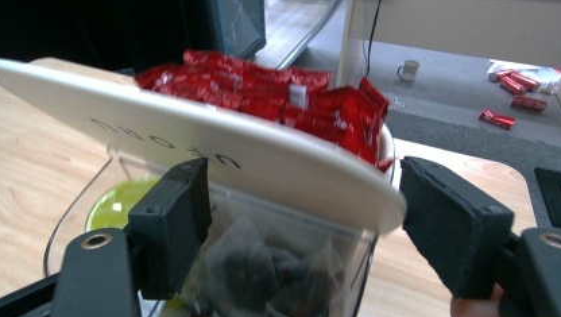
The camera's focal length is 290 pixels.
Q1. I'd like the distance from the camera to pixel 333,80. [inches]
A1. approximately 70.3 inches

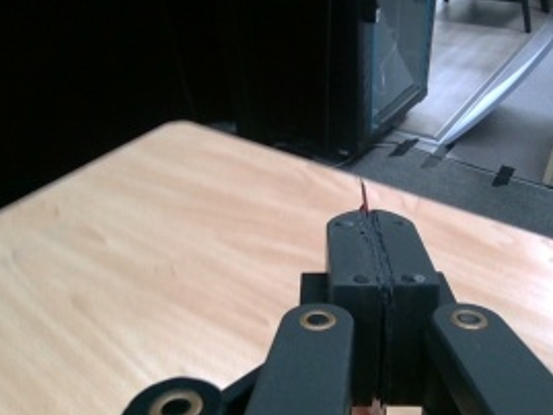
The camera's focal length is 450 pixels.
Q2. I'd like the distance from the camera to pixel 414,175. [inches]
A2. approximately 62.0 inches

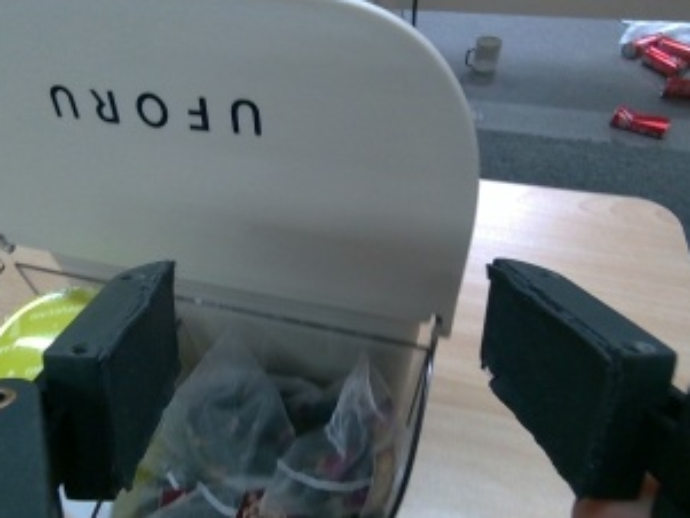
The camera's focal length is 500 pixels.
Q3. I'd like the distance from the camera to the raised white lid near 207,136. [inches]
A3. approximately 4.9 inches

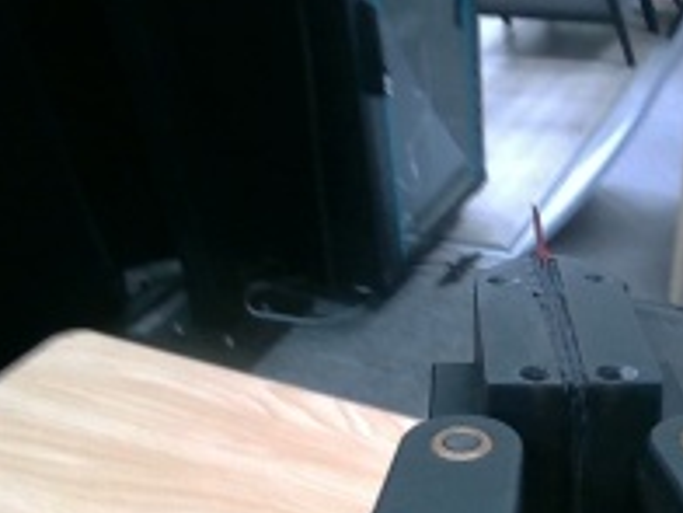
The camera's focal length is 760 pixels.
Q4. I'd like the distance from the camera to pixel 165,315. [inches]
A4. approximately 69.6 inches

